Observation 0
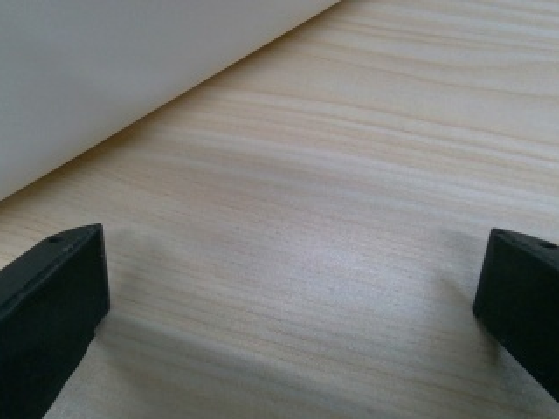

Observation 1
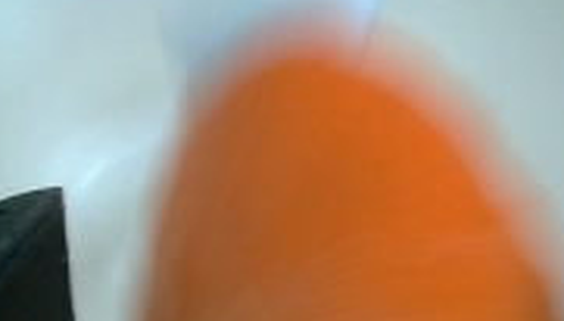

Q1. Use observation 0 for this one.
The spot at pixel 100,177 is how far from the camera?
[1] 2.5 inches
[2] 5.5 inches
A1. [2] 5.5 inches

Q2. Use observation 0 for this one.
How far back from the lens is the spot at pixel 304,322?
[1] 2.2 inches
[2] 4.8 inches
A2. [2] 4.8 inches

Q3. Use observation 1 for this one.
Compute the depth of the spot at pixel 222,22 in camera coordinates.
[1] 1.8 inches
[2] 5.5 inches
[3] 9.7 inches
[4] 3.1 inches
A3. [3] 9.7 inches

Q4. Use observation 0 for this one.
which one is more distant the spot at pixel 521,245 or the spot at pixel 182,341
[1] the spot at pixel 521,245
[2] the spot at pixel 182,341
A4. [2] the spot at pixel 182,341

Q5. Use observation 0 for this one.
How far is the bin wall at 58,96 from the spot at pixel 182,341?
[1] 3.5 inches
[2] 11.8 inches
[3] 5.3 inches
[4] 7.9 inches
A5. [1] 3.5 inches

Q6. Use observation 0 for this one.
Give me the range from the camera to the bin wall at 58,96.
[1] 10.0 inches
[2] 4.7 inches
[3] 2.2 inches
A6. [2] 4.7 inches

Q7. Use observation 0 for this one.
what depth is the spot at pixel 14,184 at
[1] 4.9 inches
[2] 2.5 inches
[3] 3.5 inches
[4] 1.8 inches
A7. [1] 4.9 inches

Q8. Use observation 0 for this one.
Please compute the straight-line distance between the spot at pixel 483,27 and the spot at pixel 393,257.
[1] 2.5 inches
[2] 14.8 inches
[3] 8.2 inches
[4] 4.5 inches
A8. [4] 4.5 inches

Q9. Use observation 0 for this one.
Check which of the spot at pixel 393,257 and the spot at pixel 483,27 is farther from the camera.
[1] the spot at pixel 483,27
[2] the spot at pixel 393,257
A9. [1] the spot at pixel 483,27

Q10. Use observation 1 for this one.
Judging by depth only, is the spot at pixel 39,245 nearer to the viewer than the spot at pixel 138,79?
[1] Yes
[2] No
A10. [1] Yes

